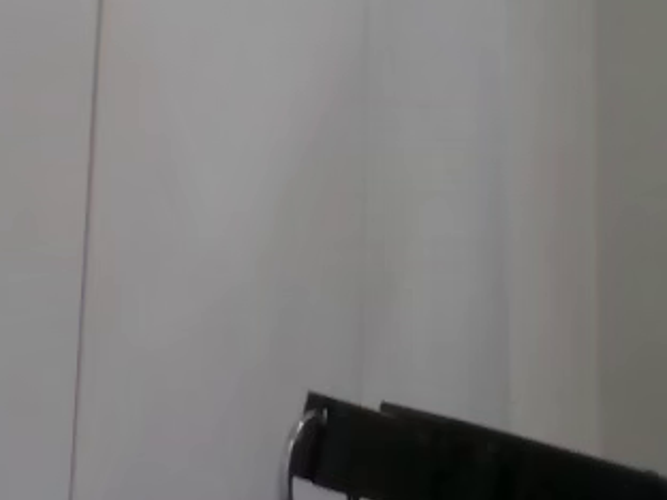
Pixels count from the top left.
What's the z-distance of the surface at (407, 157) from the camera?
The depth is 1074 mm.
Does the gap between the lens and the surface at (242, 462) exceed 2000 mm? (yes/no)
No
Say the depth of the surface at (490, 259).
Maybe 1234 mm.
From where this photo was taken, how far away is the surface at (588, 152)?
The depth is 1572 mm.
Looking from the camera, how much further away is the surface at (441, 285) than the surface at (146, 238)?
Close to 388 mm.
